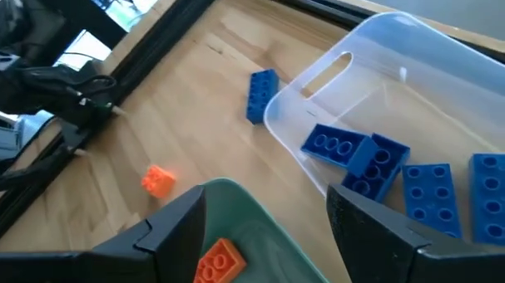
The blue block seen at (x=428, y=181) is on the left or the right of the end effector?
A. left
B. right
B
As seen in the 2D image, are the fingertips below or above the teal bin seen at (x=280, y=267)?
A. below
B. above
B
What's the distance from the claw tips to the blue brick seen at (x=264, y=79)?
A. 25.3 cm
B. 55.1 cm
A
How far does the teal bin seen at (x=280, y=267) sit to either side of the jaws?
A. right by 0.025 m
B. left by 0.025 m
A
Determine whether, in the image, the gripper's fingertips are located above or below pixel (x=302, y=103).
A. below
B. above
A
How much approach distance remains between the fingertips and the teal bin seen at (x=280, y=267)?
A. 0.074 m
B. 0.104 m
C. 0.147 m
B
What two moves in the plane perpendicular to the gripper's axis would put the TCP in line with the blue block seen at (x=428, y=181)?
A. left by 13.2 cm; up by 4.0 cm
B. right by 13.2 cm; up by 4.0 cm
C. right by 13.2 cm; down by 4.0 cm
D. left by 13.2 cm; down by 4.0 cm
C
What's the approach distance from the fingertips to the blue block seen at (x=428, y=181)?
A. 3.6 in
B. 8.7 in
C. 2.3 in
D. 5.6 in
A
